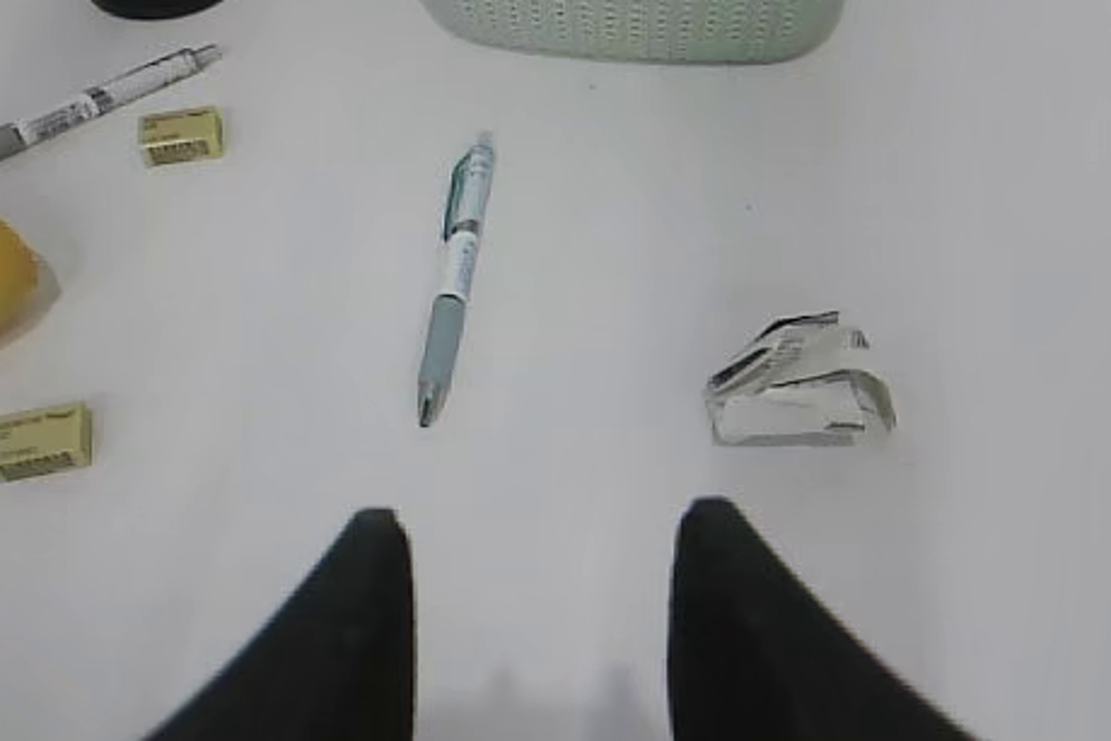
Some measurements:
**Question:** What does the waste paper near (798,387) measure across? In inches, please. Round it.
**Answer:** About 2 in

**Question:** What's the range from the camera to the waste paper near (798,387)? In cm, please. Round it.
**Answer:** About 40 cm

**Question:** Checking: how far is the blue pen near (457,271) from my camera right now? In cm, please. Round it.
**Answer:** About 44 cm

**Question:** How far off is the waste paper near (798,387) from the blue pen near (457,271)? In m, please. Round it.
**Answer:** About 0.13 m

